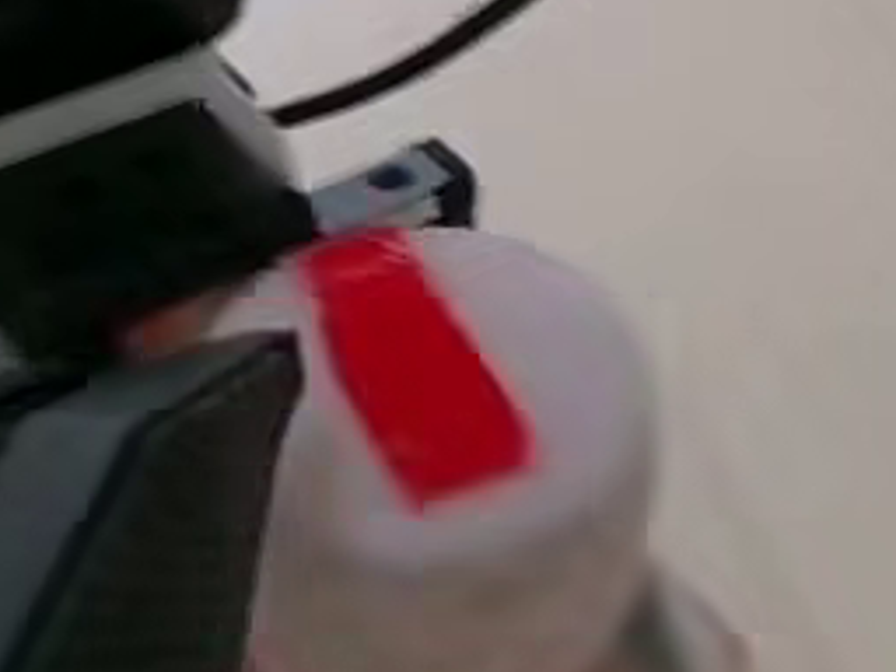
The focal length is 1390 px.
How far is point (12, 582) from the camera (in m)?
0.065
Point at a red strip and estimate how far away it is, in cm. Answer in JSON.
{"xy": [442, 418], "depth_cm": 12.3}
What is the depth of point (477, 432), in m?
0.122
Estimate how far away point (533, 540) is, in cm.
11.8
